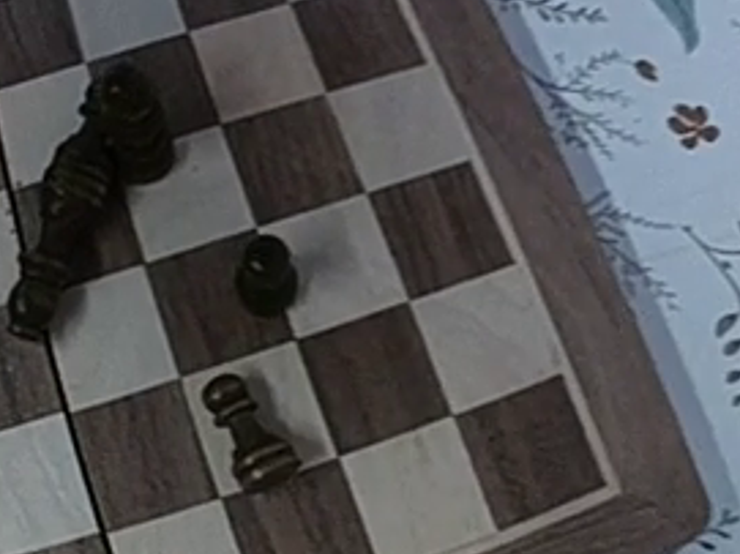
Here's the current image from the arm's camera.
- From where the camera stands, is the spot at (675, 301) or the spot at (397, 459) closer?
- the spot at (397, 459)
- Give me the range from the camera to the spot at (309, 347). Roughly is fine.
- 226mm
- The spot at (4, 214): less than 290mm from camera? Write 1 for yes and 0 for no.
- 1
